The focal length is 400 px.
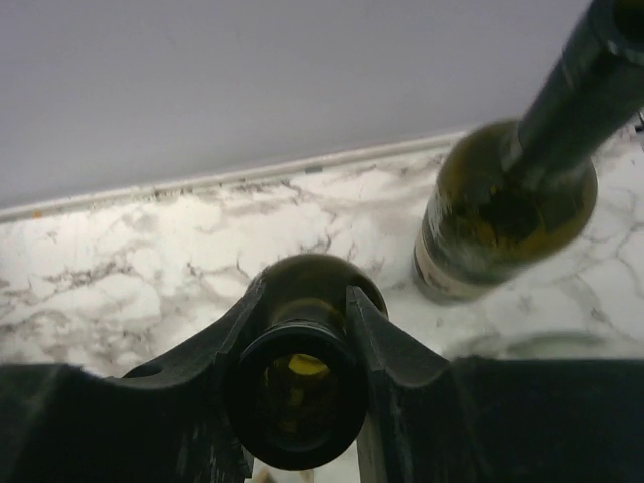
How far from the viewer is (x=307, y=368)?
0.373 feet

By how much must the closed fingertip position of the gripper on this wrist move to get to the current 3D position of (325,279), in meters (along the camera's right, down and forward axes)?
(0.006, -0.004, 0.025)

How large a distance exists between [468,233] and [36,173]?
417 millimetres

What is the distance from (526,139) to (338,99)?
22.7cm

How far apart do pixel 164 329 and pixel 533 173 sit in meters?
0.36

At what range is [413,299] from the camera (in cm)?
36.9

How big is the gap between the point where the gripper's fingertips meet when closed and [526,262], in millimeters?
112

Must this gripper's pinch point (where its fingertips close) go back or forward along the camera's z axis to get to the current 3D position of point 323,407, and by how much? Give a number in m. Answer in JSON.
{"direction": "back", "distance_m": 0.042}

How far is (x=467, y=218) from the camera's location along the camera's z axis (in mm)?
187

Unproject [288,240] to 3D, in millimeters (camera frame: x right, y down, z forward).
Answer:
(-37, -3, 399)

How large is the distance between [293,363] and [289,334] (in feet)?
0.05

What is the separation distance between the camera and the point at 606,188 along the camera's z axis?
0.37 metres

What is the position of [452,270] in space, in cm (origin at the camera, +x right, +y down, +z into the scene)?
(7.7, 1.6, 23.9)

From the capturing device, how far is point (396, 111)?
1.218ft

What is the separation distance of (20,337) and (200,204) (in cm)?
23.2

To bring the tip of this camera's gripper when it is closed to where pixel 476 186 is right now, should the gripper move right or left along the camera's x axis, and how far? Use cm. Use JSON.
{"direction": "right", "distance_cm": 7.5}

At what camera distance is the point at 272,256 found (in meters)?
0.40

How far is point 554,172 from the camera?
0.15 m

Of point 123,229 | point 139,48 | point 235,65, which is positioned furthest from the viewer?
point 123,229

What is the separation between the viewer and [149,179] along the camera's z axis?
17.02 inches

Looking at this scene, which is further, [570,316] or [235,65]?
[570,316]

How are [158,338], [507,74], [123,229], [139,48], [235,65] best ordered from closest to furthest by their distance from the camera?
1. [139,48]
2. [235,65]
3. [507,74]
4. [158,338]
5. [123,229]

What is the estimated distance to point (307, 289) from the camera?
0.541 feet

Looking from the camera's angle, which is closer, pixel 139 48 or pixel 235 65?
pixel 139 48

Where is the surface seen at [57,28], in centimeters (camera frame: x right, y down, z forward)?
(-16.7, -13.5, 24.4)

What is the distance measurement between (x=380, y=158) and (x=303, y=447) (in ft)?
1.14

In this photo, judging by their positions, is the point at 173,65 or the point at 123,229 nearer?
the point at 173,65
